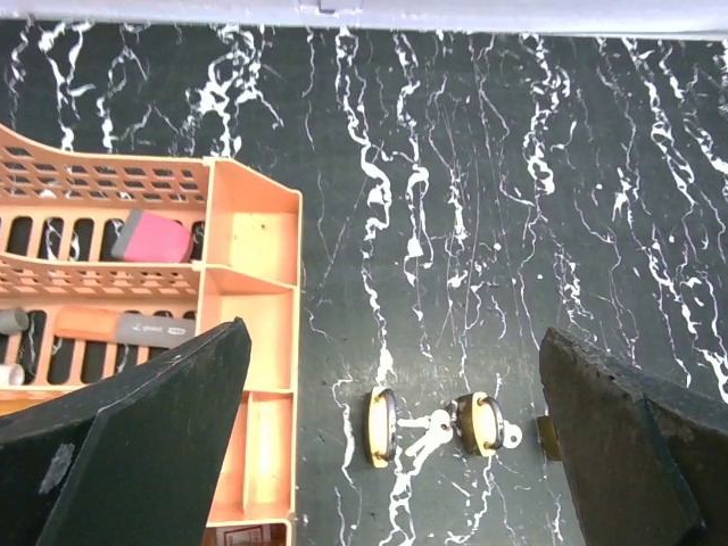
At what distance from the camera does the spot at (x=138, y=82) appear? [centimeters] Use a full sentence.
The depth of the spot at (x=138, y=82) is 48.1cm.
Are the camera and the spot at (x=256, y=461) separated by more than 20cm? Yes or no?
yes
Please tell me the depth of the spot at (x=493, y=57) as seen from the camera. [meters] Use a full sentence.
Relative to the camera, the spot at (x=493, y=57) sits at a depth of 0.532m.
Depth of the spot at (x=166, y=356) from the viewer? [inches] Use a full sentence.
The estimated depth of the spot at (x=166, y=356) from the camera is 4.8in.
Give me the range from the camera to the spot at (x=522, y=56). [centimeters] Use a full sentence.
From the lens, the spot at (x=522, y=56) is about 53.7cm away.
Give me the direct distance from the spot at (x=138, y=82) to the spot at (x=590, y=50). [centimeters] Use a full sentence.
The direct distance between the spot at (x=138, y=82) and the spot at (x=590, y=50) works out to 48.6cm.
